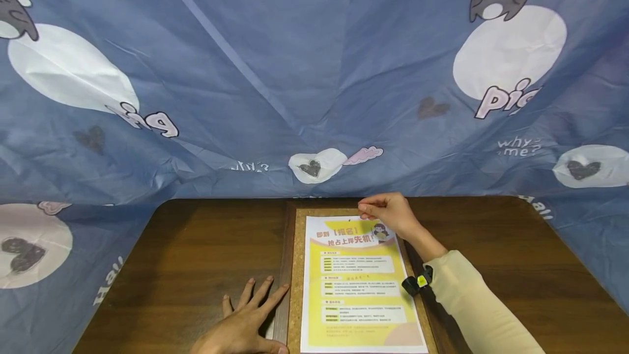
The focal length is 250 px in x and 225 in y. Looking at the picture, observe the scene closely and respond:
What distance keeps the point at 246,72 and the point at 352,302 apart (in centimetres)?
45.9

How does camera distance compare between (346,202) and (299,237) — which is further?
(346,202)

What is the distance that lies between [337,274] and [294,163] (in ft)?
0.876

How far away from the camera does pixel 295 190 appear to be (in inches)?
23.62

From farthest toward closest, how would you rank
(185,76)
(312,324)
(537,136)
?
(537,136)
(312,324)
(185,76)

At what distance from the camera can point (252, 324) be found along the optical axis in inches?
15.52

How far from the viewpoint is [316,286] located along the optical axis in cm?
48.5

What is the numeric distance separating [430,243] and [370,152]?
0.231 meters

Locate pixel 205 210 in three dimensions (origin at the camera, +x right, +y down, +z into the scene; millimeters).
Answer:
(-289, 95, 643)

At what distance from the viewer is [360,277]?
50.4 centimetres

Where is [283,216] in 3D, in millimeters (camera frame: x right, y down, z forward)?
(-85, 109, 631)

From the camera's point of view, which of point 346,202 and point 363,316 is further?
point 346,202

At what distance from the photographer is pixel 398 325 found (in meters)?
0.437

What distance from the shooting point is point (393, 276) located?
1.655ft

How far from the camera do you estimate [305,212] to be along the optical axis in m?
0.624

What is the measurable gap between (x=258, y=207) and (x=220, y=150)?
0.242 meters

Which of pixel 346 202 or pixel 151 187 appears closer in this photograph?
pixel 151 187

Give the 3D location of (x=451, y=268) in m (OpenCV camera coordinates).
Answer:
(0.198, 0.148, 0.365)

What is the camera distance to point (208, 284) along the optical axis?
0.501 m

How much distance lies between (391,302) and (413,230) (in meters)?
0.171

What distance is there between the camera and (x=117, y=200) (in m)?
0.423

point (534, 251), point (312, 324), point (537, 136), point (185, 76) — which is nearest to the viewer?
point (185, 76)

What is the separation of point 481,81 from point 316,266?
1.561 ft
